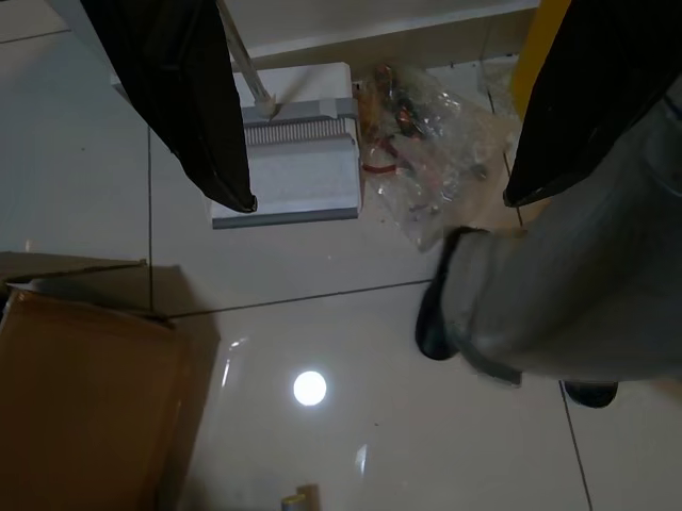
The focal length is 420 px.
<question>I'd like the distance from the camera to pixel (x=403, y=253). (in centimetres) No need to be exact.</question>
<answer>Approx. 59 cm</answer>
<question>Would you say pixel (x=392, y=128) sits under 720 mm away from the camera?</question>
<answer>Yes</answer>
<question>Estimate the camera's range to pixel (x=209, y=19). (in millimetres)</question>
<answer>Approx. 75 mm</answer>
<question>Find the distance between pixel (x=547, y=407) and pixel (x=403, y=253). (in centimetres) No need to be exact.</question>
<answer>Approx. 28 cm</answer>
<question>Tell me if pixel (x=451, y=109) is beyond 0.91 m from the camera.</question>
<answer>No</answer>
